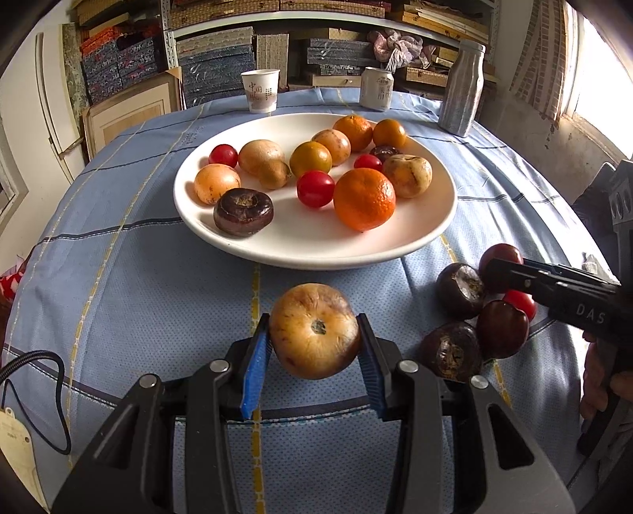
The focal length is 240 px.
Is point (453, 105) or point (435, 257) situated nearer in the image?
point (435, 257)

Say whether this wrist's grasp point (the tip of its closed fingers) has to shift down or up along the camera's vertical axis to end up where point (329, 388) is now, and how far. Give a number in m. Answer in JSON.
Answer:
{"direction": "down", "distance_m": 0.035}

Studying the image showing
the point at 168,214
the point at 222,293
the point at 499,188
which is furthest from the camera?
the point at 499,188

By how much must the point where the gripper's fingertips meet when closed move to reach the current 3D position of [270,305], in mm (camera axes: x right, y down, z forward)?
(-26, -6, 21)

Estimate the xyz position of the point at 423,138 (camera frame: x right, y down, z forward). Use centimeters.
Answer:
(18.1, -20.0, 33.3)

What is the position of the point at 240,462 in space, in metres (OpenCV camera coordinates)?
(-0.038, 0.105, 0.090)

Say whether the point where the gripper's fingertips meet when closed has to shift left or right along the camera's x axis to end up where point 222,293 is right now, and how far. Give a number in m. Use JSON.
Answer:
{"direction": "left", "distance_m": 0.060}

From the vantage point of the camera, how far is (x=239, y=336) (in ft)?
0.452

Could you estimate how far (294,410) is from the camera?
111 mm

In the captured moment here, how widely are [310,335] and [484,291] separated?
0.412ft

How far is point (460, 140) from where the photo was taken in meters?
0.352

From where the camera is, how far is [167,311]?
0.144 m

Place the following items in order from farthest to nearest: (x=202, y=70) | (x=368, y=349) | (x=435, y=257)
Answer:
(x=202, y=70) → (x=435, y=257) → (x=368, y=349)

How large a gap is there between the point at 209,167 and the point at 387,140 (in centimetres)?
18.5

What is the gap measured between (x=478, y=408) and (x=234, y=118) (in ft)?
1.600

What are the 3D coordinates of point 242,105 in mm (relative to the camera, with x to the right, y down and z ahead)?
(-145, -321, 413)

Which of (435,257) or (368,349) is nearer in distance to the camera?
(368,349)

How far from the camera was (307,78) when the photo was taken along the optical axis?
1.041 m

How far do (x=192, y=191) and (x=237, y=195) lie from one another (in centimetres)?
5.4

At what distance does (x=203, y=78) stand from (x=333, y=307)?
1.355 m

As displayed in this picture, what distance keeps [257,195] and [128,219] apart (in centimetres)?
15.8

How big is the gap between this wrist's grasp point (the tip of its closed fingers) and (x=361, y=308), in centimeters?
3.7

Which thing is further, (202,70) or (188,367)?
(202,70)

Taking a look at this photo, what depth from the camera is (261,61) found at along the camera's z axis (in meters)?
0.899

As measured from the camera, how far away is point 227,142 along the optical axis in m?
0.242

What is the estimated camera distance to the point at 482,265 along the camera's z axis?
0.512 feet

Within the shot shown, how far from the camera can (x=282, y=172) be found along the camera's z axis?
0.198 meters
